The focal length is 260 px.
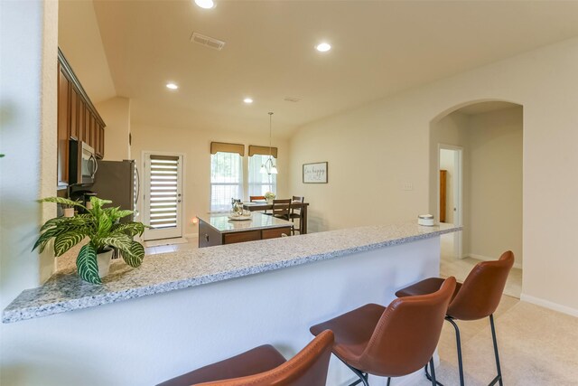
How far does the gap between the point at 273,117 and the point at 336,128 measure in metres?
1.45

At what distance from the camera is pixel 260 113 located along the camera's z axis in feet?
18.0

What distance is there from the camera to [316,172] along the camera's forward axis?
6.12m

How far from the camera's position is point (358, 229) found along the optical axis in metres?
1.80

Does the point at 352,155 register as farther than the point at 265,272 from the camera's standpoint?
Yes

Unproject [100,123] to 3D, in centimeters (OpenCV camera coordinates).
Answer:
(-282, -104, 385)

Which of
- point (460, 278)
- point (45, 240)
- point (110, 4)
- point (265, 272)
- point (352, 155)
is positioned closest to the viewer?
point (45, 240)

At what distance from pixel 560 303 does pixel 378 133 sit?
313 centimetres

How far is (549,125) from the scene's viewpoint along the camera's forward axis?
2713 mm

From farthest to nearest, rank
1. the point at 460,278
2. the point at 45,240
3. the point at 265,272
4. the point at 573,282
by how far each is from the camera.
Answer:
the point at 460,278, the point at 573,282, the point at 265,272, the point at 45,240

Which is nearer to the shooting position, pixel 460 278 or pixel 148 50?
pixel 148 50

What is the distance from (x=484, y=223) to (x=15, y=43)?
18.5ft

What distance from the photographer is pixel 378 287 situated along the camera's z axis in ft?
5.29

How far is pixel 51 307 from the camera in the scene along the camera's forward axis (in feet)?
2.23

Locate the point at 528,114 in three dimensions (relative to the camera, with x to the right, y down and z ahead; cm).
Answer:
(266, -87, 285)

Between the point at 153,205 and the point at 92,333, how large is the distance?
18.3ft

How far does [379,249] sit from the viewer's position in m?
1.59

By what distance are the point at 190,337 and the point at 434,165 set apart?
154 inches

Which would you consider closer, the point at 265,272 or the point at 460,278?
the point at 265,272

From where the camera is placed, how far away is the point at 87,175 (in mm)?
2635

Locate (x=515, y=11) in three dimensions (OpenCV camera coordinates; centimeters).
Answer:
(193, -155, 219)

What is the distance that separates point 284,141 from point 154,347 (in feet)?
22.1

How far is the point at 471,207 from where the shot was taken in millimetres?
4586
